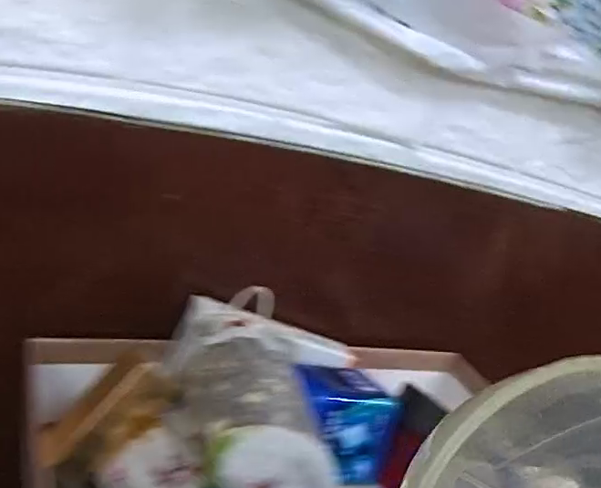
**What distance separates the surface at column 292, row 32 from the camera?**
39.1 centimeters

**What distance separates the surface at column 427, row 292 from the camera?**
47.5 centimeters

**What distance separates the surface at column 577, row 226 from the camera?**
51.2 centimeters

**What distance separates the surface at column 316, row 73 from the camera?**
40.8 centimeters

